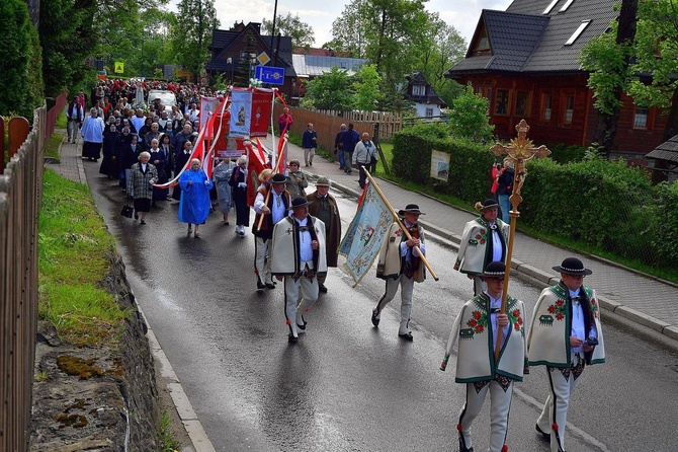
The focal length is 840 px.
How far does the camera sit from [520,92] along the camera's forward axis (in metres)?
39.2

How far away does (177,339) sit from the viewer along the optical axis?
11117mm

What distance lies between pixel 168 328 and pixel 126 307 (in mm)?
2409

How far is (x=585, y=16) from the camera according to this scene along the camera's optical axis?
37.8m

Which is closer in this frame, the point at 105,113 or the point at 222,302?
the point at 222,302

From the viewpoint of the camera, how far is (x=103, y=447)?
5.15 metres

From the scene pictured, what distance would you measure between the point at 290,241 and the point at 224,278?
400cm

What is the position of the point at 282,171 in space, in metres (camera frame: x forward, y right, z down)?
(16.77, -1.12, -1.08)

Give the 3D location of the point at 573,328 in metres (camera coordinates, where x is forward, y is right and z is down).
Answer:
(8.03, 2.24, 0.98)

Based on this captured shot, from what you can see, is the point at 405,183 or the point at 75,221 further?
the point at 405,183

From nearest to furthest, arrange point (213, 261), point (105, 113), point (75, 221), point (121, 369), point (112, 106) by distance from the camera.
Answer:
point (121, 369) → point (75, 221) → point (213, 261) → point (105, 113) → point (112, 106)

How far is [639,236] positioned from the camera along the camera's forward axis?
17.4 meters

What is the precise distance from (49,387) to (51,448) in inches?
39.4

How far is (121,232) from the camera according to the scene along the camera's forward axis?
1783 centimetres

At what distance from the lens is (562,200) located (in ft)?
64.2

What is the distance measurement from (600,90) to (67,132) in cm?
2192

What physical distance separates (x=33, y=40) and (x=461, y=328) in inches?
626

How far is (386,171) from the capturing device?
3062 centimetres

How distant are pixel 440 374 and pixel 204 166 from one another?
36.8 feet

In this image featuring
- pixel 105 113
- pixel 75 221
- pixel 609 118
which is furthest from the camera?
pixel 105 113

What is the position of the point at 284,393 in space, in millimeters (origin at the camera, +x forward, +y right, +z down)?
(9328, -603, 1864)

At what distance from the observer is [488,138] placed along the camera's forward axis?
1115 inches

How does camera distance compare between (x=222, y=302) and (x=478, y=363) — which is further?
(x=222, y=302)
